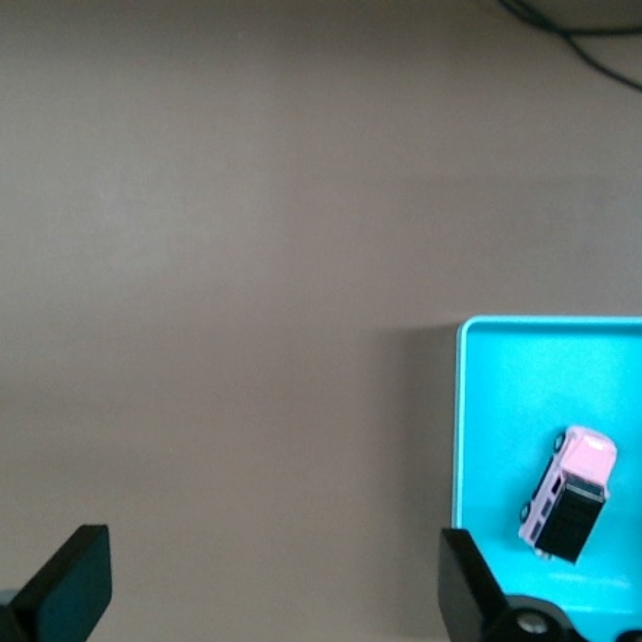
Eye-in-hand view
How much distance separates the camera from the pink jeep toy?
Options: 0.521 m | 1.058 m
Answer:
0.521 m
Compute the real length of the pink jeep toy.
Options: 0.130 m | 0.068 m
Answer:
0.130 m
